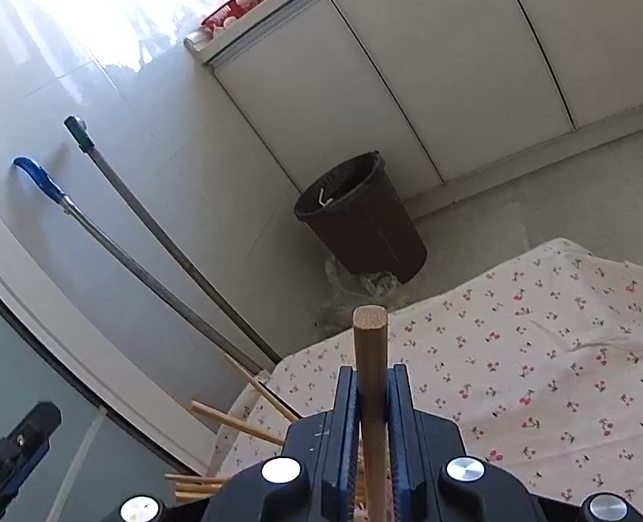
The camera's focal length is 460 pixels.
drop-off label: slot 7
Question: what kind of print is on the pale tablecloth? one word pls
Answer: Floral

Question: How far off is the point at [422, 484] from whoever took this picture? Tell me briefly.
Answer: The point at [422, 484] sits 73 mm from the camera.

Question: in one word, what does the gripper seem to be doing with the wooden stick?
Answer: Holding

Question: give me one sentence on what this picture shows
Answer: A dark gripper holds a wooden stick upright near a pale cloth with a small red print, with more sticks, a dark bin and two long poles in the background.

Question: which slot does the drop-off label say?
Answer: slot 7

